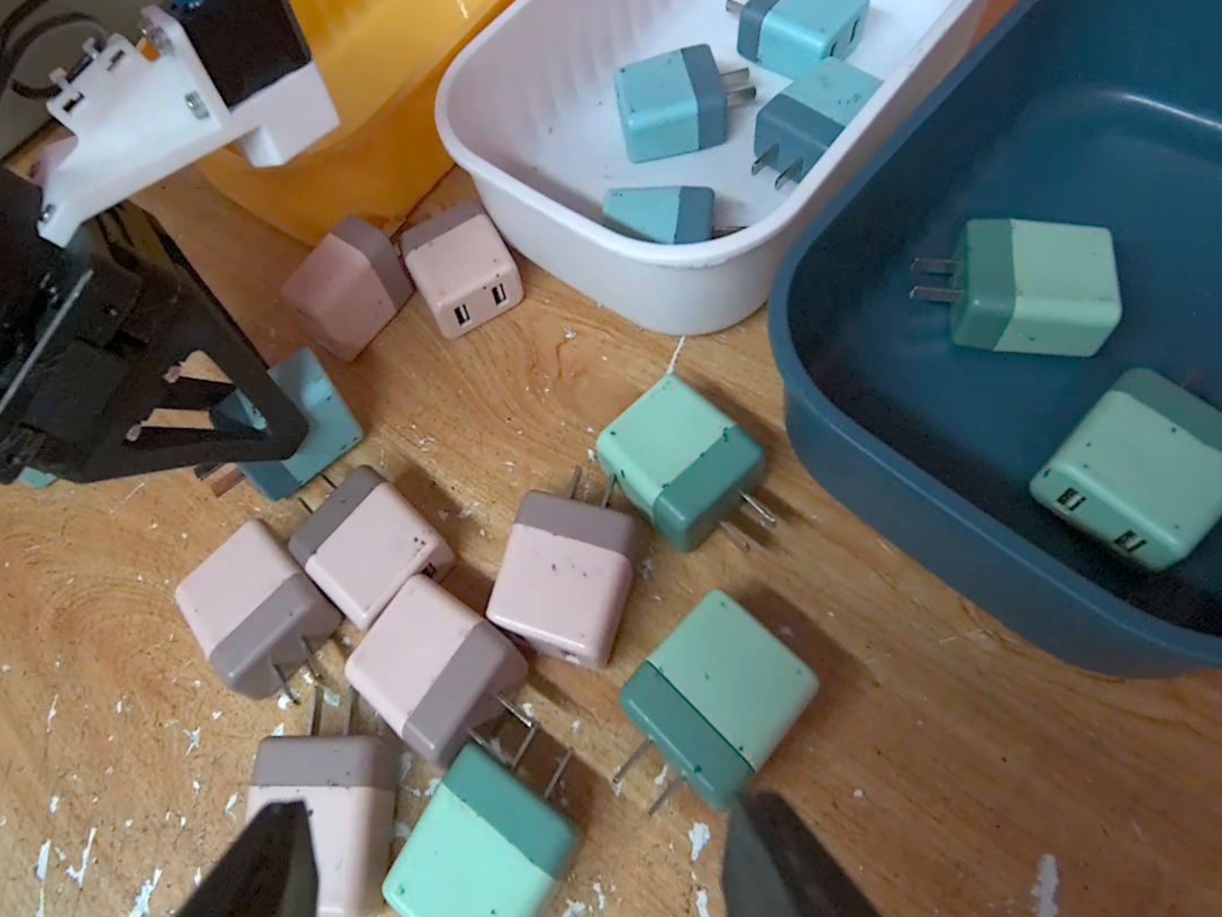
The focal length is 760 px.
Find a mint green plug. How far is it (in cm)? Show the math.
Position in the image: (1159, 459)
Opposite edges: (1096, 538), (1204, 403)
Apparent size = √((1204 - 1096)² + (538 - 403)²) = 173 px
Actual size ≈ 4.9 cm
Depth = focal length × actual size / apparent size = 760 × 4.9 / 173 = 21.5 cm
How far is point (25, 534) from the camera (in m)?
0.333
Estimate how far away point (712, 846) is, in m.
0.226
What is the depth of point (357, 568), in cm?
26.3
